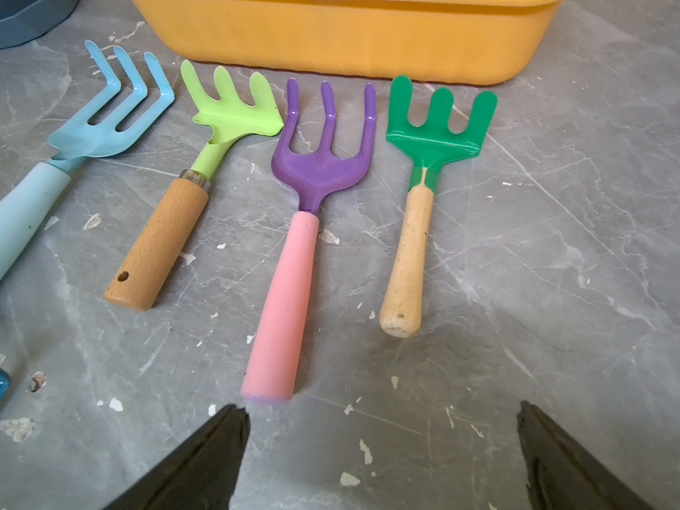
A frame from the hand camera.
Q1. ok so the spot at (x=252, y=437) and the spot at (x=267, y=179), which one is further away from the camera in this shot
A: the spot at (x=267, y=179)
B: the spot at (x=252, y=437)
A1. A

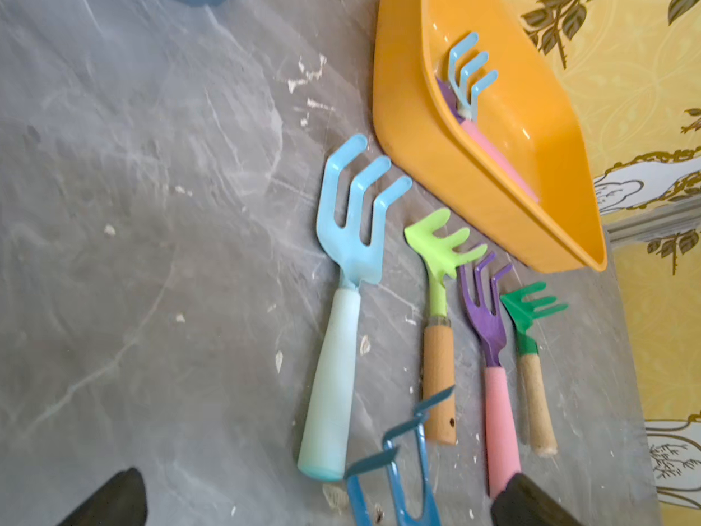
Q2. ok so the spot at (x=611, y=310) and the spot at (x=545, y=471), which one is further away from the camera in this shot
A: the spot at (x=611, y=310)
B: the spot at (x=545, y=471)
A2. A

